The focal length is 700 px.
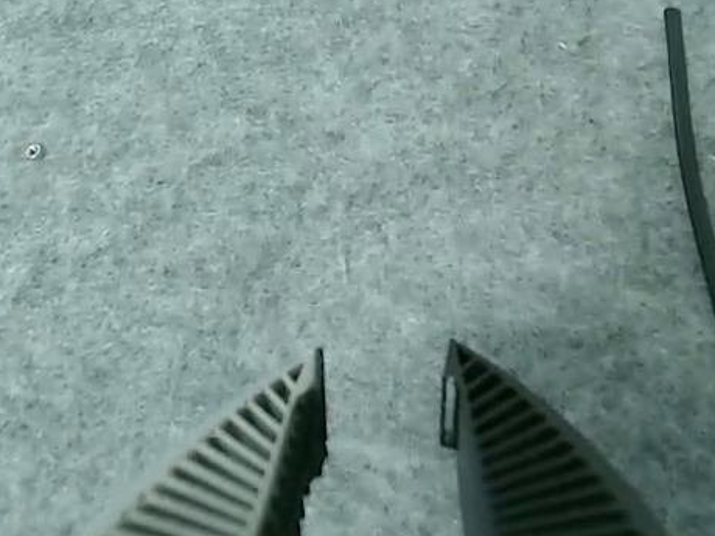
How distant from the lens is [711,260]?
0.18 metres

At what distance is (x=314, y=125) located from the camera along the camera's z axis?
0.22 m

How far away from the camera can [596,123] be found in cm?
20.3

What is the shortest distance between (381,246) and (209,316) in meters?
0.05

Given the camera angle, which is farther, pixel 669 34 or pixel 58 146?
pixel 58 146

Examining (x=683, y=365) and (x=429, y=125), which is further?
(x=429, y=125)

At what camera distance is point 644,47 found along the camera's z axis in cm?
20.9

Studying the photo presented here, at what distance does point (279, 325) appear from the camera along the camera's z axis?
0.20 metres

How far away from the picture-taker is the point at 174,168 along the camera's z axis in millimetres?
226

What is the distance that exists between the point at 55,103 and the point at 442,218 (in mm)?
141

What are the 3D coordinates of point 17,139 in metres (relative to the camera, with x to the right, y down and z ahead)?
(-0.113, -0.043, 0.243)

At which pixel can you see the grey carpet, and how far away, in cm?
[223,66], 23.7 cm

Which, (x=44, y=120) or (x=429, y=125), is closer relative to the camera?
(x=429, y=125)

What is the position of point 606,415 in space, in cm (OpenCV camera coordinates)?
(6.3, 3.7, 17.4)

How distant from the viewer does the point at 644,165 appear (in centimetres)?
19.6

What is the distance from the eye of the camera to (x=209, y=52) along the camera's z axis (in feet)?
0.79

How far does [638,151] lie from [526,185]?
34 mm

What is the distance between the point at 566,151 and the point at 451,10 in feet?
0.21
